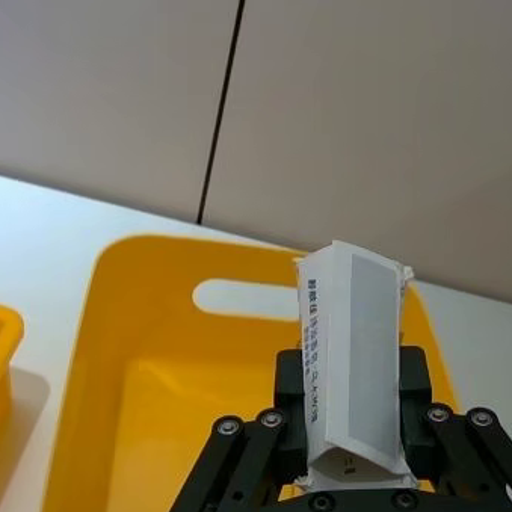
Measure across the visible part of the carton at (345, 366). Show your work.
Physical span ≈ 2.6 cm
Endpoints: (302, 366), (399, 366)
Span in pixels = 399 - 302 = 97 px
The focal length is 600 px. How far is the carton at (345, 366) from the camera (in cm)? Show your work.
Depth = focal length × physical span / span in pixels = 600 × 2.6 / 97 = 16.1 cm
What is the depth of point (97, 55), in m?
0.425
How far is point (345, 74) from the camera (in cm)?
42.6
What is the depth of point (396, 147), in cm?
46.7
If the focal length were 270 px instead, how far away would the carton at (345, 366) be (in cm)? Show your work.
Depth = focal length × physical span / span in pixels = 270 × 2.6 / 97 = 7.2 cm
